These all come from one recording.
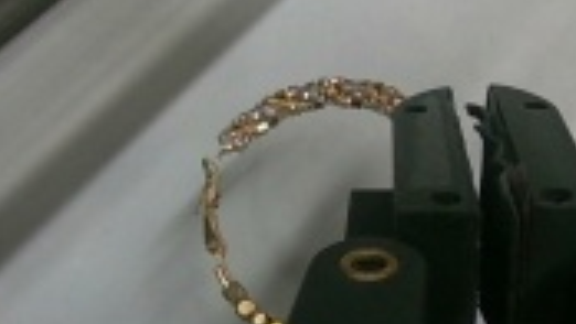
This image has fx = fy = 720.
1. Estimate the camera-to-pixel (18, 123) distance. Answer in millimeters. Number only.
159
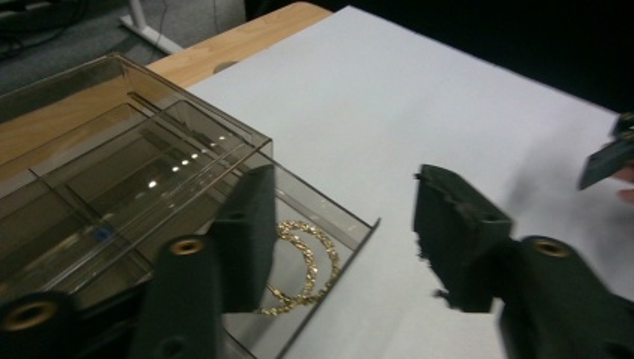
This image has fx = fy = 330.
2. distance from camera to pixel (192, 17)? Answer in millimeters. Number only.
1698
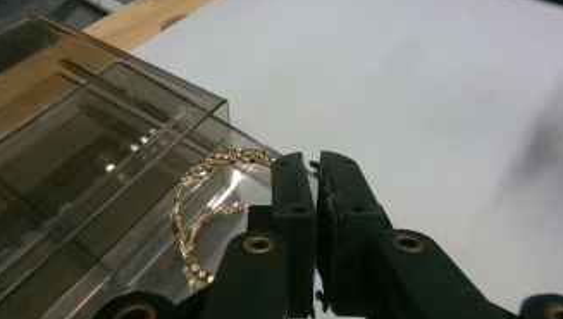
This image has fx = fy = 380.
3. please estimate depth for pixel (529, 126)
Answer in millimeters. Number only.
302
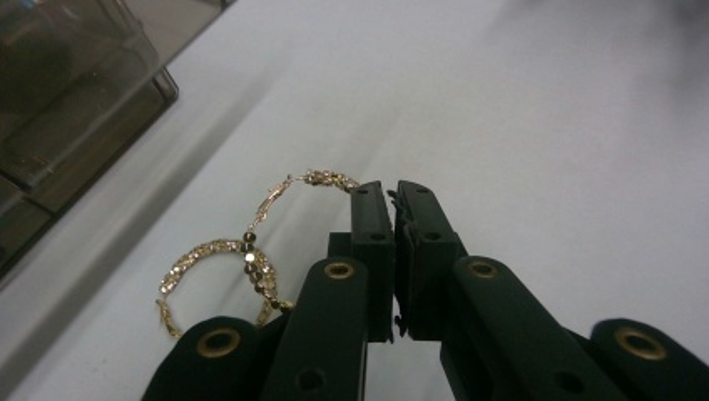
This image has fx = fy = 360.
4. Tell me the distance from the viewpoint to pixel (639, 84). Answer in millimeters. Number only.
176
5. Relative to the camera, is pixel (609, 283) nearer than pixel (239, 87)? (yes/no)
yes
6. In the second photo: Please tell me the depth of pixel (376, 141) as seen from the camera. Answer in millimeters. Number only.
334
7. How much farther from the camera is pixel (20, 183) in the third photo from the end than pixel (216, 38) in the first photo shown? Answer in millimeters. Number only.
41
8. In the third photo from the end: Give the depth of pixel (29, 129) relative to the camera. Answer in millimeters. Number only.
193
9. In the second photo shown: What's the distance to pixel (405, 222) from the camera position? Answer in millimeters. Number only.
274
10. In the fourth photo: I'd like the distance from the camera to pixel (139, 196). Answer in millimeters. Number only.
162
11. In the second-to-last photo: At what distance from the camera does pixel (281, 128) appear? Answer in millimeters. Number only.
297
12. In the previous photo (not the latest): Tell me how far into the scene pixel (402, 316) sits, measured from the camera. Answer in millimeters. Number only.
60
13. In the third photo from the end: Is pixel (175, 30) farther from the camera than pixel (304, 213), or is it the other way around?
pixel (175, 30)
